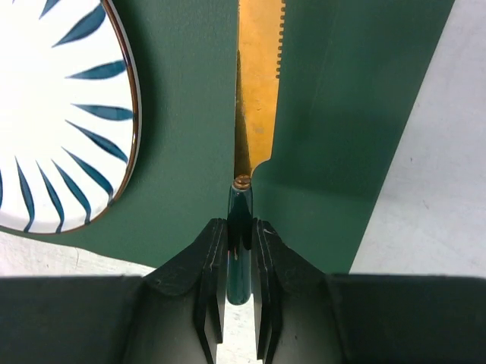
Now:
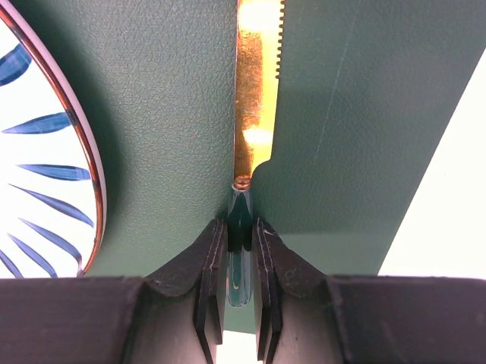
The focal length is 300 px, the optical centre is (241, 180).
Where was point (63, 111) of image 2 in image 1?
[121, 59]
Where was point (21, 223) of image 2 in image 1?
[69, 156]
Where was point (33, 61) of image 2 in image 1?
[106, 20]
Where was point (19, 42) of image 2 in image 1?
[100, 5]
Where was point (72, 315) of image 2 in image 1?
on the gripper
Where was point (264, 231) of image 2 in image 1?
on the gripper
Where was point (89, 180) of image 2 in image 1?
[129, 121]
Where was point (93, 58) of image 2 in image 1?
[148, 22]
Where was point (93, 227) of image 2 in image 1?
[125, 163]
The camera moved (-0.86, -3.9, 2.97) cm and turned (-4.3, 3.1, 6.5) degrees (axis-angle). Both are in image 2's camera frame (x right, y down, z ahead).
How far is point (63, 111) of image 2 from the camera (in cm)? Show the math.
In image 1: (121, 59)
Lens distortion: small
With the camera's turn undone = (121, 59) rotated by (4.3, -3.1, -6.5) degrees = (82, 45)
Disparity in y = 45 - 111 = -66 px
Pixels from centre = 45 - 180 = -135 px
Depth = (focal length * move down - pixels from centre * move ahead) / disparity = (300 * (-3.9) - (-135) * 2.97) / (-66) = (-1170 - (-400.95)) / (-66) = -769.05 / (-66) = 11.7 cm
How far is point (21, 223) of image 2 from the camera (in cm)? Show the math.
In image 1: (69, 156)
Lens distortion: small
With the camera's turn undone = (69, 156) rotated by (4.3, -3.1, -6.5) degrees = (43, 153)
Disparity in y = 153 - 223 = -70 px
Pixels from centre = 153 - 180 = -27 px
Depth = (focal length * move down - pixels from centre * move ahead) / disparity = (300 * (-3.9) - (-27) * 2.97) / (-70) = (-1170 - (-80.19)) / (-70) = -1089.81 / (-70) = 15.6 cm
